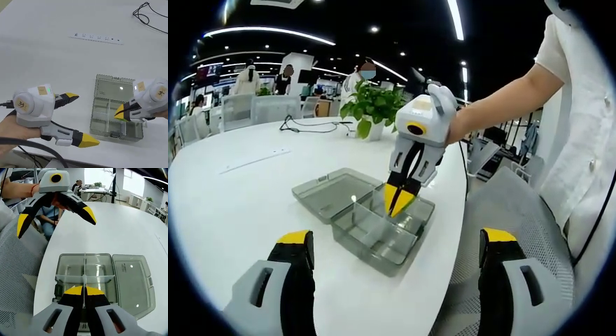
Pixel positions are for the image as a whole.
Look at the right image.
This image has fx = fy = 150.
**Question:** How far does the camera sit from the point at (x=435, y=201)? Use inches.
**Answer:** I'd say 14.5 in.

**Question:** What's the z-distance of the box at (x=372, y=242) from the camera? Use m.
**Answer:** 0.214 m from the camera.

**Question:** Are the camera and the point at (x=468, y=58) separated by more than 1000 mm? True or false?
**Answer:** True.

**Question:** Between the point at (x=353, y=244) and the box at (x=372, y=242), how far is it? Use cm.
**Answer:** approx 5.0 cm

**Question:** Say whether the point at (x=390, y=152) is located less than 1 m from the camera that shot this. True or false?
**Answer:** True.

